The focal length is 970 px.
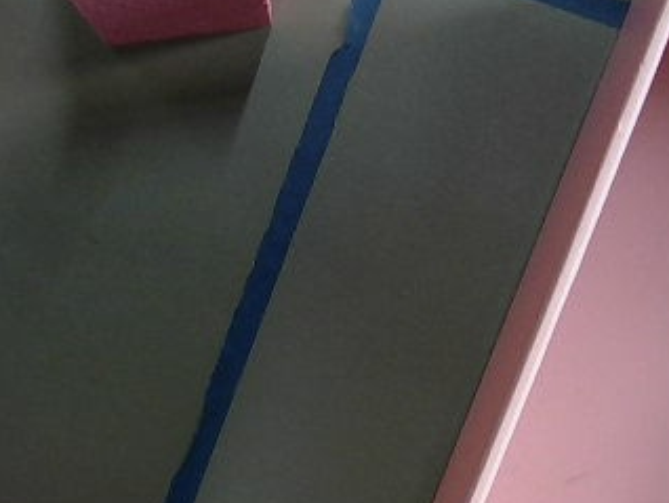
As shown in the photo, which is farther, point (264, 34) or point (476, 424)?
point (264, 34)

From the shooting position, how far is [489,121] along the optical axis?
1.136 feet

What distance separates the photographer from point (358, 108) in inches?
13.65

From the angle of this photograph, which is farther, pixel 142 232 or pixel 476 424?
pixel 142 232

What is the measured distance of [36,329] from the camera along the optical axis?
0.340m

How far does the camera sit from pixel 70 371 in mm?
339

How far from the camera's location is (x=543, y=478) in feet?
1.094

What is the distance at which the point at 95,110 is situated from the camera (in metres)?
0.347

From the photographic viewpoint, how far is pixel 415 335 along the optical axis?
0.340 m

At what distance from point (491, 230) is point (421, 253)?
2.5 cm

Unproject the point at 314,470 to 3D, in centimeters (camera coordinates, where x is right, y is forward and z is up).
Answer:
(-0.7, 33.6, -7.7)

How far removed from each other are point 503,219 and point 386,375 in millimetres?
68

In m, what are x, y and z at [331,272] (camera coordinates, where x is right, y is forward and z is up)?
(-0.001, 0.342, -0.008)

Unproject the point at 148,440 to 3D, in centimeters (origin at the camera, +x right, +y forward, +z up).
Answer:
(-6.6, 33.7, -6.7)

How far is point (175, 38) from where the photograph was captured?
34.8 cm

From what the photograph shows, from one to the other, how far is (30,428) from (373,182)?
0.149 meters

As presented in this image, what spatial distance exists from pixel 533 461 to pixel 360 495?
0.061m

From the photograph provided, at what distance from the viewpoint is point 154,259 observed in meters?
0.342

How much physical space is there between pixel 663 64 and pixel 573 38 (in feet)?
0.105

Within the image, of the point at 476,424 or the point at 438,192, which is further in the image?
the point at 438,192

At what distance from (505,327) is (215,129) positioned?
122 millimetres
